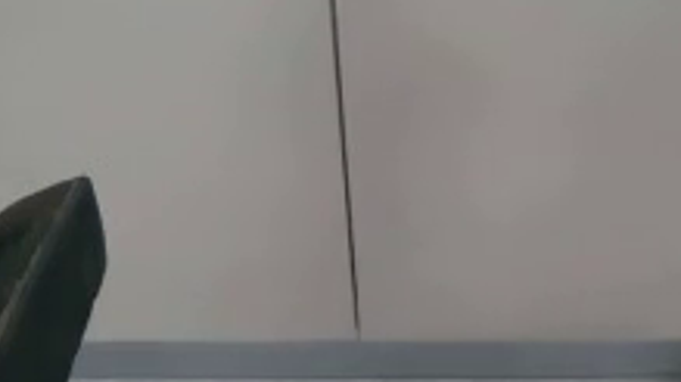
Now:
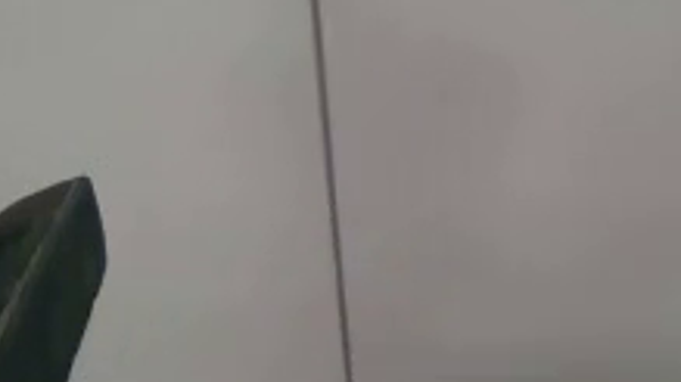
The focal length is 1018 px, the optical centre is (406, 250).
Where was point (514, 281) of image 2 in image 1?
[505, 190]
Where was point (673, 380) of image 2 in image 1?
[652, 290]
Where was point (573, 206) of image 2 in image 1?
[558, 116]
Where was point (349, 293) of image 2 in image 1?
[355, 203]
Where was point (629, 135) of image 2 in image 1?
[607, 46]
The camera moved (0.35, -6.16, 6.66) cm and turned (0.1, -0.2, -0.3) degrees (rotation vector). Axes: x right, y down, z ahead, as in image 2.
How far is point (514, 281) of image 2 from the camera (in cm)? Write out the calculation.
In image 1: (505, 190)
Lens distortion: small
With the camera's turn undone = (505, 190) rotated by (-0.1, 0.2, 0.3) degrees = (509, 192)
Parallax in y = 192 - 281 = -89 px
Pixels from centre = 192 - 250 = -58 px
Depth = (focal length * move down - pixels from centre * move ahead) / parallax = (1018 * (-6.16) - (-58) * 6.66) / (-89) = (-6270.88 - (-386.28)) / (-89) = -5884.6 / (-89) = 66.1 cm
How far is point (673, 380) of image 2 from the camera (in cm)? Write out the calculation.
In image 1: (652, 290)
Lens distortion: small
With the camera's turn undone = (652, 290) rotated by (-0.1, 0.2, 0.3) degrees = (656, 293)
Parallax in y = 293 - 380 = -87 px
Pixels from centre = 293 - 250 = 43 px
Depth = (focal length * move down - pixels from centre * move ahead) / parallax = (1018 * (-6.16) - 43 * 6.66) / (-87) = (-6270.88 - 286.38) / (-87) = -6557.26 / (-87) = 75.4 cm
